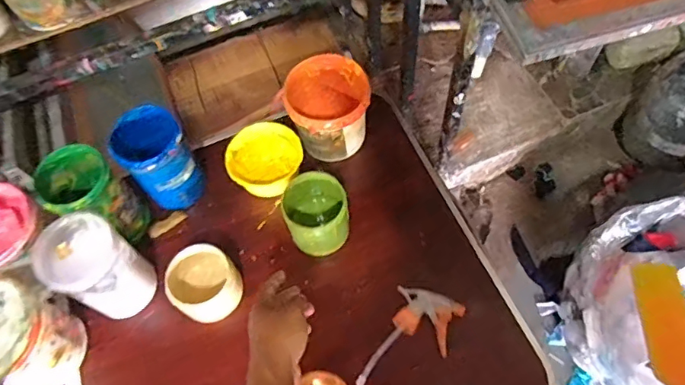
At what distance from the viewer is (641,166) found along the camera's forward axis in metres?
1.482

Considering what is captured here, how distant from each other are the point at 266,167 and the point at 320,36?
3.215ft

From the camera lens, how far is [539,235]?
4.807 ft

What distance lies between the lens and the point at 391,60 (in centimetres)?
143.5

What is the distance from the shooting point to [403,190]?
0.787 m

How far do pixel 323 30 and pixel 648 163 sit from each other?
3.513 ft

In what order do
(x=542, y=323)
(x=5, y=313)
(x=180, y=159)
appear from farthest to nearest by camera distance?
(x=542, y=323), (x=180, y=159), (x=5, y=313)

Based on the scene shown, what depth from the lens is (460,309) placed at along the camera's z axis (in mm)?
691

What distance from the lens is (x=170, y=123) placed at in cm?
70.7

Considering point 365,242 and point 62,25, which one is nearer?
point 365,242

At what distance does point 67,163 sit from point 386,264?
0.480 meters

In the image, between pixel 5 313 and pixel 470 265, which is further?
pixel 470 265

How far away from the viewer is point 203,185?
823mm

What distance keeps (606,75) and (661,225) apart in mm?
641

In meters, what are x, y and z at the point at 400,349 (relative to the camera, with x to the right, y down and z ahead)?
(0.078, 0.210, 0.682)

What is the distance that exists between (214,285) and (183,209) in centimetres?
13.5

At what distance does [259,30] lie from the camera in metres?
1.680

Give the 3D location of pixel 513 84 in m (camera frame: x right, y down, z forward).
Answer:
(0.508, -0.322, 1.516)

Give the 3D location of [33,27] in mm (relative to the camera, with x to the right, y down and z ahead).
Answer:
(-526, -281, 870)

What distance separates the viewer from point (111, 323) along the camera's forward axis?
0.733 meters

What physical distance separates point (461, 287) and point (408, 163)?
20.6 cm

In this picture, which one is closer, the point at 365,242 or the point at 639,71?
the point at 365,242

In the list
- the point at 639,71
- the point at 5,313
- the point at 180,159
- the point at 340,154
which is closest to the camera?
the point at 5,313
